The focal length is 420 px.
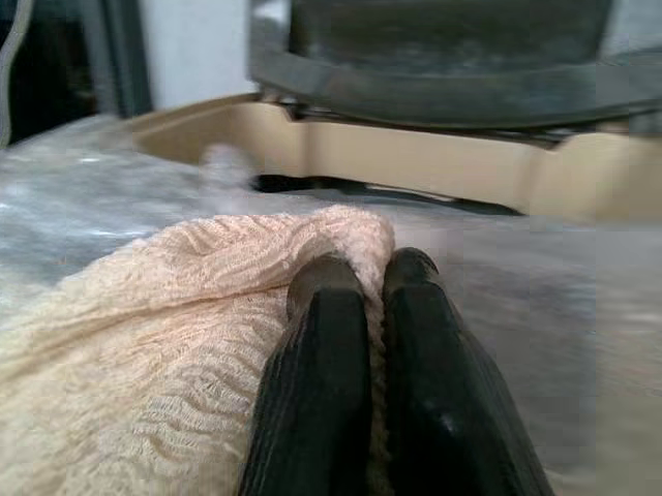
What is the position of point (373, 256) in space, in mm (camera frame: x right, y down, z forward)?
(9, 3, 85)

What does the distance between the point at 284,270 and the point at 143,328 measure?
1.34 inches

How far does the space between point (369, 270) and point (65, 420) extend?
0.064 metres

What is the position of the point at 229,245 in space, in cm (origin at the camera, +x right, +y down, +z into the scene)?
(-2.6, 0.1, 10.6)

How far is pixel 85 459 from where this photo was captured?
0.070 meters

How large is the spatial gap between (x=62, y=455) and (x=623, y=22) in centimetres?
37.7

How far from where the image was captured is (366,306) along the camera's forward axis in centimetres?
7.6

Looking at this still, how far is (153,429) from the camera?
0.071 metres

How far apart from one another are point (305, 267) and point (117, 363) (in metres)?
0.045

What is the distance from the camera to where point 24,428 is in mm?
77

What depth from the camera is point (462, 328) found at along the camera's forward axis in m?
0.065

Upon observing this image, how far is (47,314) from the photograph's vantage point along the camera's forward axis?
92 millimetres

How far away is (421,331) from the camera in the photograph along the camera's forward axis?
6.3 cm

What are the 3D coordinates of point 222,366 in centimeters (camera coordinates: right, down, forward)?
(-2.1, 2.4, 8.0)

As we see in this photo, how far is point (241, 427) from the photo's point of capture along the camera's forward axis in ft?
0.232

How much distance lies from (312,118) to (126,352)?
0.360 meters

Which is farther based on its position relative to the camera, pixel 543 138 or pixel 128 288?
pixel 543 138

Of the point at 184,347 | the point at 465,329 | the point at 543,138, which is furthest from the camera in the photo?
the point at 543,138

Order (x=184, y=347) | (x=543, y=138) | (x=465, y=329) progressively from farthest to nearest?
(x=543, y=138)
(x=184, y=347)
(x=465, y=329)

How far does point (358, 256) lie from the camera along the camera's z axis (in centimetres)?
8.4

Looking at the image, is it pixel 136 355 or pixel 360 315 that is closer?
pixel 360 315

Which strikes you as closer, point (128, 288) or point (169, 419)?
point (169, 419)

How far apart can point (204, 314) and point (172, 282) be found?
1.1 cm
